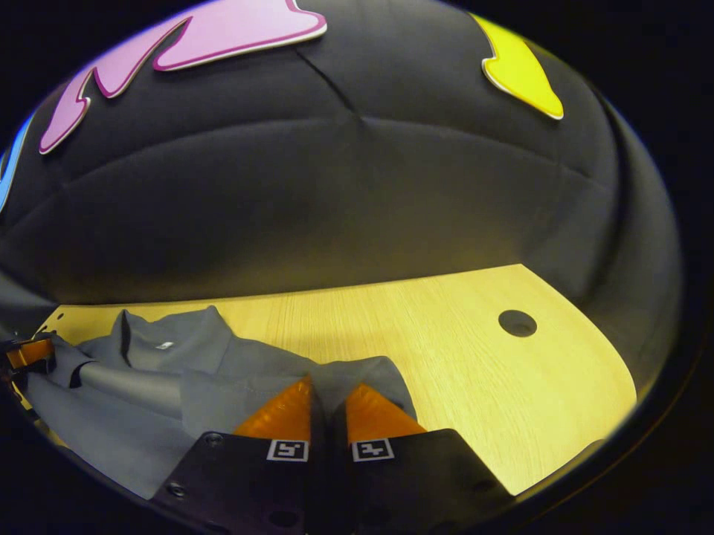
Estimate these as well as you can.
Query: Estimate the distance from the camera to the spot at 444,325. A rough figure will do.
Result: 0.24 m
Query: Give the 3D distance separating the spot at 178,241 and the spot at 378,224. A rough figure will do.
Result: 0.22 m
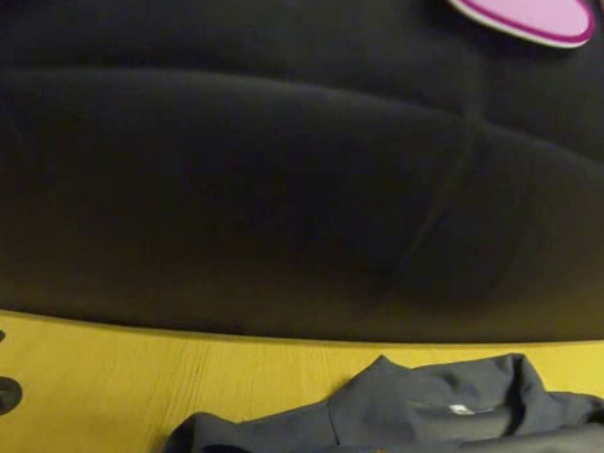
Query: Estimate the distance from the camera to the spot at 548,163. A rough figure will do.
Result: 0.26 m
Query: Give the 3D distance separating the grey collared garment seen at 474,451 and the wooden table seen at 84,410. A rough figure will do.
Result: 0.30 m
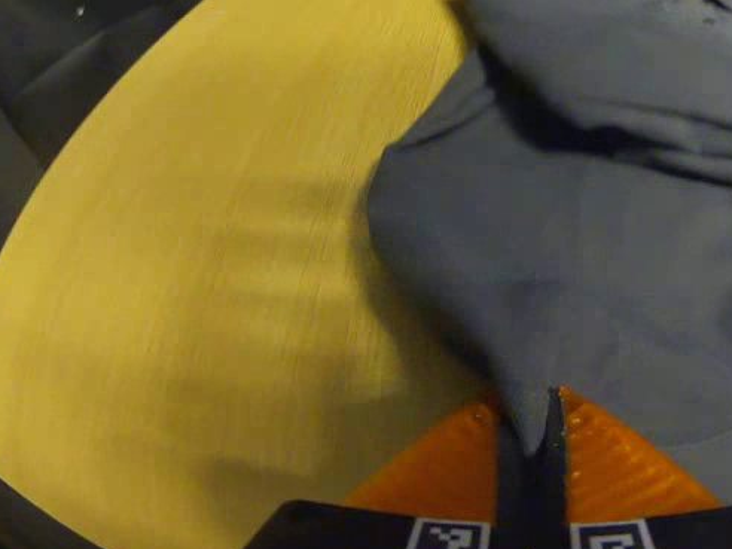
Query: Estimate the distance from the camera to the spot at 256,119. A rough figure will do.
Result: 0.31 m
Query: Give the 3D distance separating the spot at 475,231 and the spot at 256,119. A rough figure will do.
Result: 0.18 m
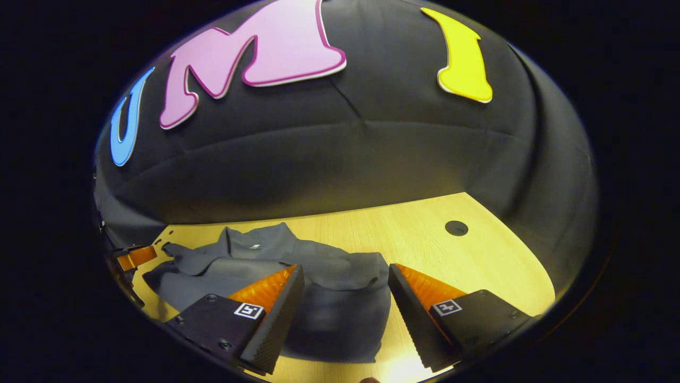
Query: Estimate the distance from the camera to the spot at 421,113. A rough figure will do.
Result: 0.24 m
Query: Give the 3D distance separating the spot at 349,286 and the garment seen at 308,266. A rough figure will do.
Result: 0.08 m
